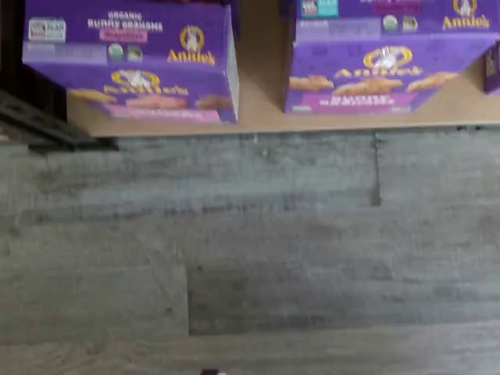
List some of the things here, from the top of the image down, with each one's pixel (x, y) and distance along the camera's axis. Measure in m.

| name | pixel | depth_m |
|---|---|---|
| purple cracker box | [348, 56] | 0.341 |
| purple cracker box | [126, 58] | 0.316 |

